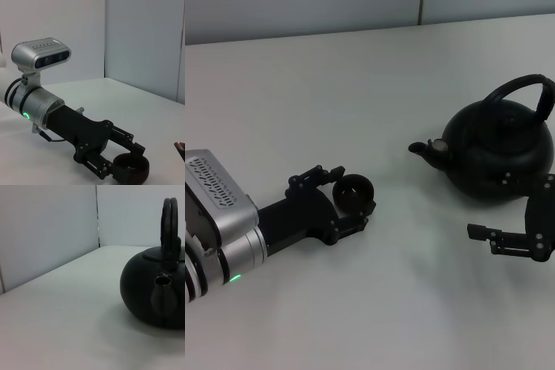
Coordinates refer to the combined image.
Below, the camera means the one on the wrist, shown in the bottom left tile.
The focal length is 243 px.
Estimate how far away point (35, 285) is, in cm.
50.4
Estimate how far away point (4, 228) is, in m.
0.462
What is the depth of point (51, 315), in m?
0.369
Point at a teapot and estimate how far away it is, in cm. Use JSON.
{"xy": [170, 288], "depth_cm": 22.8}
